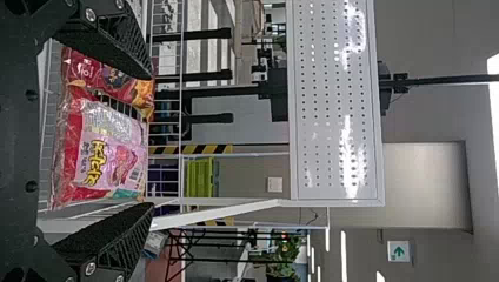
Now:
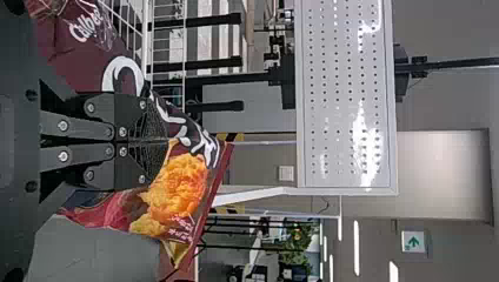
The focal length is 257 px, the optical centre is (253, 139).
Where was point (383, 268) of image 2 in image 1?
[370, 278]
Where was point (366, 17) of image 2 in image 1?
[352, 36]
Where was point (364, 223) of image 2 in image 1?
[351, 234]
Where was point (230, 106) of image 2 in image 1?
[220, 118]
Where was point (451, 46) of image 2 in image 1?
[429, 63]
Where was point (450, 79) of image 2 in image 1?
[429, 93]
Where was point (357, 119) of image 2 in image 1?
[345, 133]
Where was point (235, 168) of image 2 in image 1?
[225, 180]
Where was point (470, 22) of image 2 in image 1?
[444, 42]
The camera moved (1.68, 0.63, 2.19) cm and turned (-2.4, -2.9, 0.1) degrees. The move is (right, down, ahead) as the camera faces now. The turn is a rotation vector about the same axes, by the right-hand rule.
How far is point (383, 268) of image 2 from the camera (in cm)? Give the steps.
Match in image 1: (370, 278)
Lens distortion: small
Corrected for the turn = (370, 278) rotated by (2.4, 2.9, -0.1) degrees = (384, 267)
Shift in x = 384 − 383 = 1 px, too small to triangulate
Depth by eye ≈ 293.0 cm
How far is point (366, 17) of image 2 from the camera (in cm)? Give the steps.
Match in image 1: (352, 36)
Lens distortion: small
Corrected for the turn = (352, 36) rotated by (2.4, 2.9, -0.1) degrees = (369, 21)
Shift in y = 21 − 17 = 4 px, too small to triangulate
Depth by eye ≈ 52.3 cm
